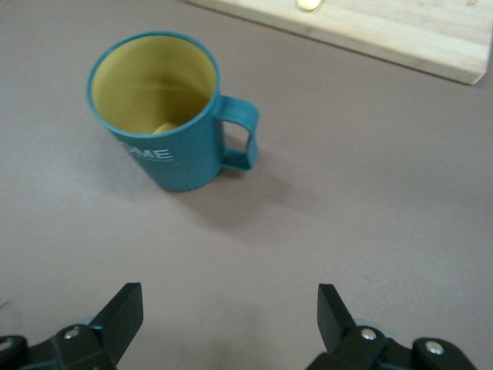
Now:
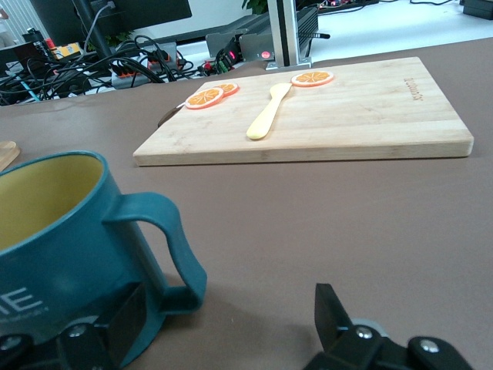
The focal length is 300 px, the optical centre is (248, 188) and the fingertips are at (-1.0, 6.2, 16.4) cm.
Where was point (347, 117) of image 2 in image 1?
[396, 8]
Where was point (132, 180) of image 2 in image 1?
[177, 19]
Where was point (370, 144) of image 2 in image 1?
[402, 51]
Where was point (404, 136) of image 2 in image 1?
[433, 52]
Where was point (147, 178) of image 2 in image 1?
[192, 20]
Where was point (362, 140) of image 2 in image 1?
[397, 44]
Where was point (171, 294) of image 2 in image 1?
[230, 154]
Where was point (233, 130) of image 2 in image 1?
out of view
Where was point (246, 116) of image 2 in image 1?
out of view
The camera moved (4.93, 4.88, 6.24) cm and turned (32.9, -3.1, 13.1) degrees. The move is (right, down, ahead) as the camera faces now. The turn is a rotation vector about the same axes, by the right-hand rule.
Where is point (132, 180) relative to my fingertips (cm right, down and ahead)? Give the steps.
Same point in image 1: (177, 19)
Lens distortion: small
With the camera's turn undone = (177, 19) rotated by (-32.9, 3.1, -13.1) degrees = (188, 221)
Parallax in x = 188 - 132 = 56 px
Pixels from centre = 188 - 248 = -60 px
Depth = (focal length * move right - pixels from centre * move ahead) / parallax = (300 * 4.93 - (-60) * 6.24) / 56 = (1479 - (-374.4)) / 56 = 1853.4 / 56 = 33.1 cm
Right of the camera ≈ -12.9 cm
Down from the camera ≈ -0.8 cm
From the fingertips = (right, down, depth) - fingertips = (-12.9, -0.8, 33.1) - (-1.0, 6.2, 16.4) = (-11.9, -7.0, 16.7) cm
Between the fingers? no
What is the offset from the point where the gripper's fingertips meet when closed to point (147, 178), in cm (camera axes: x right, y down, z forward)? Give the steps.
Same point in image 1: (192, 20)
Lens distortion: small
With the camera's turn undone = (192, 20) rotated by (-32.9, 3.1, -13.1) degrees = (201, 219)
Parallax in x = 201 - 147 = 54 px
Pixels from centre = 201 - 248 = -47 px
Depth = (focal length * move right - pixels from centre * move ahead) / parallax = (300 * 4.93 - (-47) * 6.24) / 54 = (1479 - (-293.28)) / 54 = 1772.28 / 54 = 32.8 cm
Right of the camera = (x - centre x) * depth / focal length = (147 - 248) * 32.8 / 300 = -11.0 cm
Down from the camera = (y - centre y) * depth / focal length = (178 - 188) * 32.8 / 300 = -1.1 cm
From the fingertips = (right, down, depth) - fingertips = (-11.0, -1.1, 32.8) - (-1.0, 6.2, 16.4) = (-10.0, -7.3, 16.4) cm
Between the fingers? no
